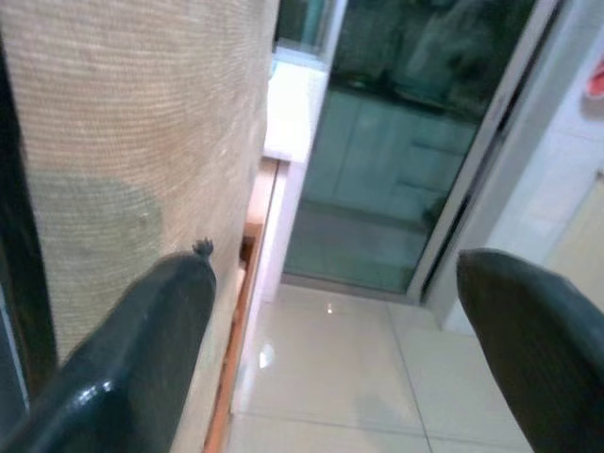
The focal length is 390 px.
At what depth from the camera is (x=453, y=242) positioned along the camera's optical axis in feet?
4.36

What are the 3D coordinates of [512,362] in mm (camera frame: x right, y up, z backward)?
(41, -27, -76)

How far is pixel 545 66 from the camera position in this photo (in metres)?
1.06

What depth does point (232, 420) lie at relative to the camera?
93.0cm

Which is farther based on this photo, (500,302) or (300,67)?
(300,67)

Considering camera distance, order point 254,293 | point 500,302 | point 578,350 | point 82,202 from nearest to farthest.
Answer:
point 578,350, point 500,302, point 82,202, point 254,293

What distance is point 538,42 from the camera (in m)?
1.05

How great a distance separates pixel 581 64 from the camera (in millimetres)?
968

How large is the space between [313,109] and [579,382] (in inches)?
39.62

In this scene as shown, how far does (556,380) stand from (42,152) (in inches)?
4.73

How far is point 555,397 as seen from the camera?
65 mm

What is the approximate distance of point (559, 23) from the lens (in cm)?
102.5

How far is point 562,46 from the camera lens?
101.6 cm

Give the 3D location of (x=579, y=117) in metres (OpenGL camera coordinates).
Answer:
(0.730, 0.292, -1.011)

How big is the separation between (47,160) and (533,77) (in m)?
1.29

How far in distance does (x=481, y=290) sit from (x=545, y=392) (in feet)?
0.09

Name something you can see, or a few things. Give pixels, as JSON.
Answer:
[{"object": "burlap cloth", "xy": [142, 124]}]

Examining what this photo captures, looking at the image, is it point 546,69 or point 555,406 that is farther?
point 546,69
